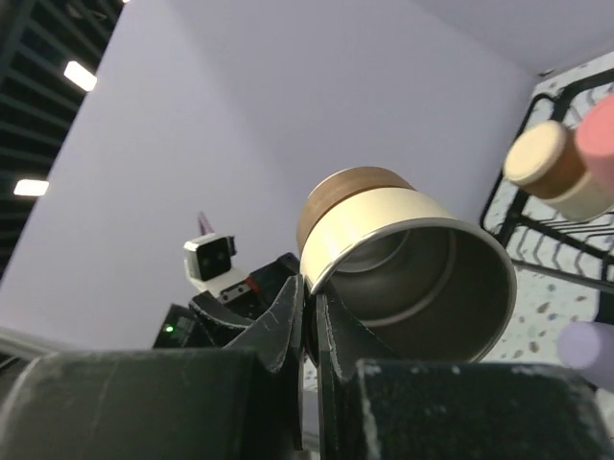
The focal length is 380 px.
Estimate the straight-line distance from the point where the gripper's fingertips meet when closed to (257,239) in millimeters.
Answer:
714

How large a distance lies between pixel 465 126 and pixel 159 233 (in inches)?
29.80

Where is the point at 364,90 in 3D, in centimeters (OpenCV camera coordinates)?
(11.4, -33.4, 86.5)

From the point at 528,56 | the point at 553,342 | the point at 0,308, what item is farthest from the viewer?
the point at 528,56

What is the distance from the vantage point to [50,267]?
30.96 inches

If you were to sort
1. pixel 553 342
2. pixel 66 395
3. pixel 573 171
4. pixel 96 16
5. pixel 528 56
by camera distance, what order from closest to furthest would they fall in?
pixel 66 395 < pixel 573 171 < pixel 553 342 < pixel 528 56 < pixel 96 16

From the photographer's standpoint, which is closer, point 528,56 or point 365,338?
point 365,338

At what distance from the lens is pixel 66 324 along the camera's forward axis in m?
0.800

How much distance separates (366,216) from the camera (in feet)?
0.425

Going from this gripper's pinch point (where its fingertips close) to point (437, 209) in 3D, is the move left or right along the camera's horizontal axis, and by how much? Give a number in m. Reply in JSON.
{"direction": "right", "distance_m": 0.044}

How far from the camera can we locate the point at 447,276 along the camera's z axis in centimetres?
16.9

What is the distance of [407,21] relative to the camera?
0.869 metres

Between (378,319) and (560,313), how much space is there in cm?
55.2

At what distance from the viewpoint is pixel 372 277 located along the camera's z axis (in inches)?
7.48

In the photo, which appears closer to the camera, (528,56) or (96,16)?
(528,56)

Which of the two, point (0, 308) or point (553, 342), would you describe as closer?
point (553, 342)

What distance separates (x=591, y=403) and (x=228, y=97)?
873 mm

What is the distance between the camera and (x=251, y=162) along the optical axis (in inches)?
32.94

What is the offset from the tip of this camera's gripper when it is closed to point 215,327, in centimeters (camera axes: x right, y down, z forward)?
(-8.7, 6.4, 18.8)

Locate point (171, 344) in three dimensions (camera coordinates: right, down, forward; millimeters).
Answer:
(-155, 118, 407)

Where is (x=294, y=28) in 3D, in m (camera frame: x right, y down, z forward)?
(-0.045, -0.459, 0.828)

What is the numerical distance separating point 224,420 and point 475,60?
1.054 metres

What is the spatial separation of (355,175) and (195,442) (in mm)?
146

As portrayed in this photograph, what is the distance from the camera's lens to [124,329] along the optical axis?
2.692 feet

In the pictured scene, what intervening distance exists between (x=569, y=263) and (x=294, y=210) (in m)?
0.536

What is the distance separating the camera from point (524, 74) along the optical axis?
0.927 m

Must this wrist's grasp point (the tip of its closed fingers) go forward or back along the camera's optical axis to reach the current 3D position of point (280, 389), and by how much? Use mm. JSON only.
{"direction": "back", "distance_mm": 101}
